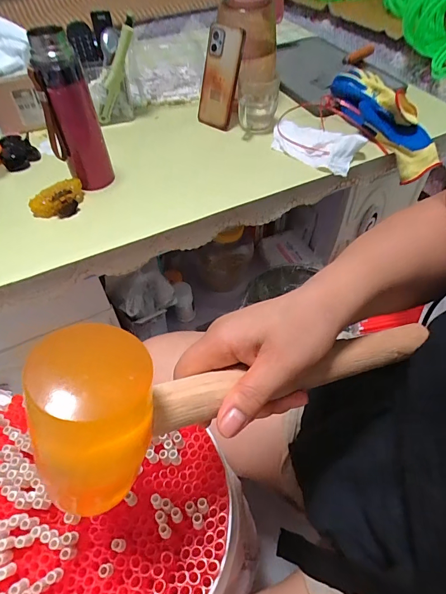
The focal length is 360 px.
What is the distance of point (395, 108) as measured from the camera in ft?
2.376

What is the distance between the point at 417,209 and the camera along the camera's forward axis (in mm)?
338

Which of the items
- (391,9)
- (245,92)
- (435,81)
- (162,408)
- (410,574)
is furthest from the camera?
(391,9)

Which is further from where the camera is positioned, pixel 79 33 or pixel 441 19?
pixel 441 19

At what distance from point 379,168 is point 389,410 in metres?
0.526

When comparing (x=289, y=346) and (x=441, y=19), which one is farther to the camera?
(x=441, y=19)

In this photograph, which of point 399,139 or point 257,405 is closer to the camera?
point 257,405

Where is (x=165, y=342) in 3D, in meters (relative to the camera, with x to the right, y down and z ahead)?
(-0.081, 0.064, 0.512)

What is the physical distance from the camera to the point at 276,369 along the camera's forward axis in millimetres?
221

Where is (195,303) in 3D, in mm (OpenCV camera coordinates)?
(-64, 15, 843)

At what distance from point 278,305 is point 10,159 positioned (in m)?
0.629

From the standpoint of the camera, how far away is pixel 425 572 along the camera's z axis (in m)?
0.249

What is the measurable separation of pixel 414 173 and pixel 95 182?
0.592 metres

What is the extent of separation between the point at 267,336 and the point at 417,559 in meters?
0.197

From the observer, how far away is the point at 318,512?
0.351m

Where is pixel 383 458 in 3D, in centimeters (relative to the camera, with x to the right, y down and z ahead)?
(14.2, 14.3, 32.1)

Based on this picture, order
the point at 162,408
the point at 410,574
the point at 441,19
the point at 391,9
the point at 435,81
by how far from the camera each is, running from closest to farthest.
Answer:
the point at 162,408 < the point at 410,574 < the point at 435,81 < the point at 441,19 < the point at 391,9

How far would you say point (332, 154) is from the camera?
25.47 inches

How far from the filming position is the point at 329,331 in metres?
0.238

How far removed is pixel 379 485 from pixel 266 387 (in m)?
0.182

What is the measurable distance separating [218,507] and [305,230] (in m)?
0.773

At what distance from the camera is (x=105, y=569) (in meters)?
0.258

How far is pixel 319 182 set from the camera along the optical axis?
2.122ft
